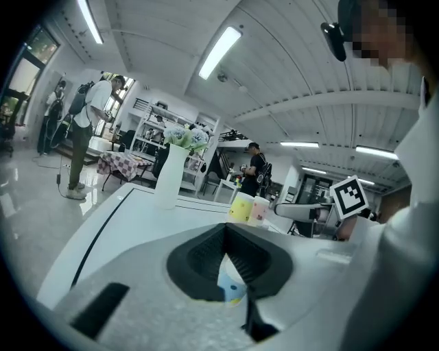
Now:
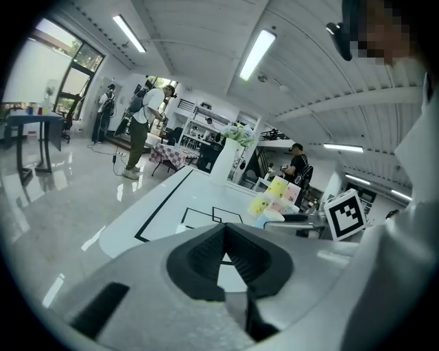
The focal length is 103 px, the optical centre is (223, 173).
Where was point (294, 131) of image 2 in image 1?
[252, 132]
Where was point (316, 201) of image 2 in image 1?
[278, 194]
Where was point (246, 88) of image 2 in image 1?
[205, 87]
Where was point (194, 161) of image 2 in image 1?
[149, 168]
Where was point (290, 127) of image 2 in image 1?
[248, 127]
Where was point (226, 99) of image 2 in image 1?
[185, 99]
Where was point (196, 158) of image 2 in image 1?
[151, 164]
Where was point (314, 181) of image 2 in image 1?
[274, 176]
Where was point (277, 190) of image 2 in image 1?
[242, 214]
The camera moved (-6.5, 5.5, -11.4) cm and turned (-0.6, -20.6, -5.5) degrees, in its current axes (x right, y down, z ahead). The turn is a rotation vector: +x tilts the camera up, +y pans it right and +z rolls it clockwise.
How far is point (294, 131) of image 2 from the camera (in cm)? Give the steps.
In image 1: (252, 132)
Lens distortion: too large to triangulate
Depth by eye ≈ 350.9 cm
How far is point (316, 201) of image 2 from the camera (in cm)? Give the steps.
In image 1: (278, 194)
Lens distortion: too large to triangulate
Depth by eye ≈ 348.9 cm
